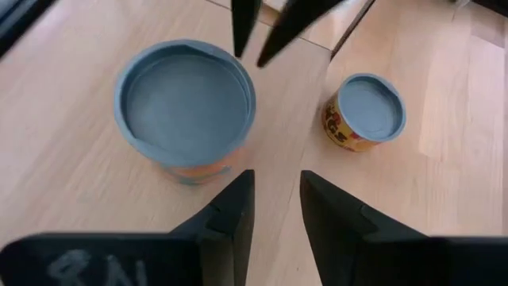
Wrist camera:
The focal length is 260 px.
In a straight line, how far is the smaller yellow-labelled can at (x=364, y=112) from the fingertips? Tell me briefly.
Close to 155 mm.
